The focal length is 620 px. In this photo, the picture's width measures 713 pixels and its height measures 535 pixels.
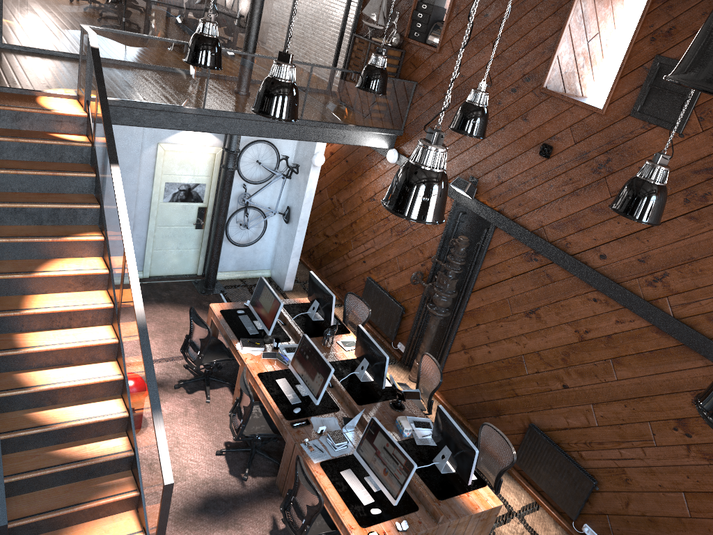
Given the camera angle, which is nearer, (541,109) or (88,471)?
(88,471)

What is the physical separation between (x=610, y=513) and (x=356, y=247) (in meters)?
5.56

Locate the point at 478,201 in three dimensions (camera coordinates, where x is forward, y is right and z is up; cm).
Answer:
(811, 160, 86)

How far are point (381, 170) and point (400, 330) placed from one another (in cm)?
256

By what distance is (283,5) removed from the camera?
9.40 metres

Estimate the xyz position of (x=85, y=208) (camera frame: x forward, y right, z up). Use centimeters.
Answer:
(606, -266, 58)

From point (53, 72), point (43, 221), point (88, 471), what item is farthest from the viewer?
point (53, 72)

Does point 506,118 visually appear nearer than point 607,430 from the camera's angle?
No

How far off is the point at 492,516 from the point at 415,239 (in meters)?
4.22

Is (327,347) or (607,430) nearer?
(607,430)

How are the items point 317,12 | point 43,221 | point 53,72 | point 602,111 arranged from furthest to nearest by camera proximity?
1. point 317,12
2. point 53,72
3. point 602,111
4. point 43,221

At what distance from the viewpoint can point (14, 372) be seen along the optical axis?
5350 millimetres

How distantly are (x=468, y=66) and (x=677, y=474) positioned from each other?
5.44 meters

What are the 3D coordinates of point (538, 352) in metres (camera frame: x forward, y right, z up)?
(7.49, 2.21, -1.03)

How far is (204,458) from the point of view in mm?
6827

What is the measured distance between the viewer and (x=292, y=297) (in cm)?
1058

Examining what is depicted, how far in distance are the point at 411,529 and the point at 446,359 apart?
3.41m

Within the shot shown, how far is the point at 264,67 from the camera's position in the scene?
25.3 feet

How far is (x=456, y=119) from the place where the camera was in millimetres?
6837

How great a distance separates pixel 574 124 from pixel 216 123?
433 centimetres

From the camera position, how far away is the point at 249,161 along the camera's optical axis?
32.1 feet

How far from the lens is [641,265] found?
637 cm

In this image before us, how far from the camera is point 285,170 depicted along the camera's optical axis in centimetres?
1021
